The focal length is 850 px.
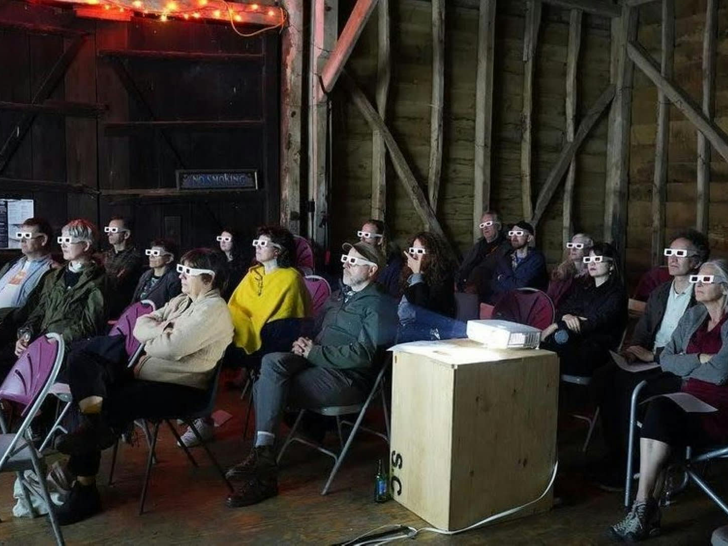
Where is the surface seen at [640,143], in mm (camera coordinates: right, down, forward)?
(3020, -1412, 9213)

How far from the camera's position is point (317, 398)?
13.4 feet

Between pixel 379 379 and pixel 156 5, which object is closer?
pixel 379 379

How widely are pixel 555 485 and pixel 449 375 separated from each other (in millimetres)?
1244

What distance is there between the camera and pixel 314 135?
795 centimetres

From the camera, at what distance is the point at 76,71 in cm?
744

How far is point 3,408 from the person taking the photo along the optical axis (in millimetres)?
5101

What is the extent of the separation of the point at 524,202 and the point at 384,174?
1.69m

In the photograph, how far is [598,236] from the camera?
9.61 metres

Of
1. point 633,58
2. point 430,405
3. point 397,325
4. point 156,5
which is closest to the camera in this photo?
point 430,405

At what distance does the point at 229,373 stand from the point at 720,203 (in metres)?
5.18

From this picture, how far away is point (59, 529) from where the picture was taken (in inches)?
132

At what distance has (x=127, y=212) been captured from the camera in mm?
7707

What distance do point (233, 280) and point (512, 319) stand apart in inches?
101

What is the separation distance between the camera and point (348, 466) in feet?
15.0

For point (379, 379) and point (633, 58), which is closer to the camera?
point (379, 379)

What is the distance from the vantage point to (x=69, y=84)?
7.43 metres

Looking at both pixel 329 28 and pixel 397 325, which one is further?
pixel 329 28

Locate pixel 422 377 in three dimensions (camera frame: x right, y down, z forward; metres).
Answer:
(0.26, 0.46, 3.75)

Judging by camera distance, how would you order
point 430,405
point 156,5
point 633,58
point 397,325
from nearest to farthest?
point 430,405, point 397,325, point 156,5, point 633,58

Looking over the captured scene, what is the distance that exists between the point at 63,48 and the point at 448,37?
3.71 metres

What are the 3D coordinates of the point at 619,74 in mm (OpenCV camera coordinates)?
(2795, -2164, 9203)

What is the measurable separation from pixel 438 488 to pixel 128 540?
1340 mm
